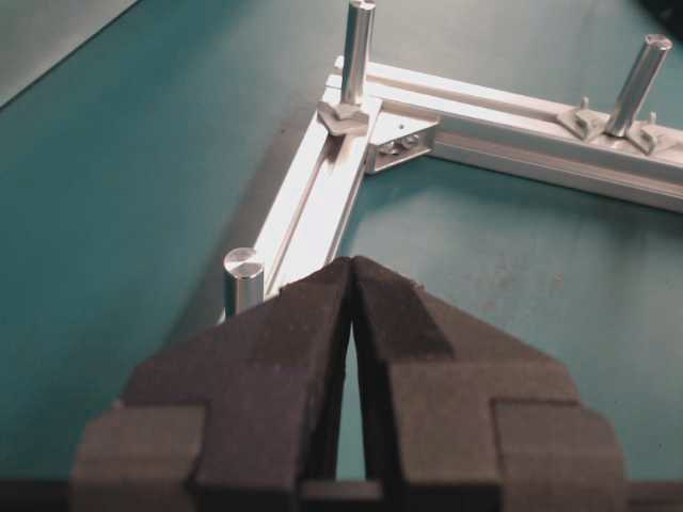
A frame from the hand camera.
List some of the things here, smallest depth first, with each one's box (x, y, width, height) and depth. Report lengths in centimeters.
1. silver metal cylinder: [223, 247, 41, 71], 20.0 cm
2. silver metal cylinder: [605, 34, 67, 103], 30.8 cm
3. silver metal cylinder: [342, 0, 34, 106], 31.4 cm
4. aluminum profile frame: [255, 62, 428, 237], 35.0 cm

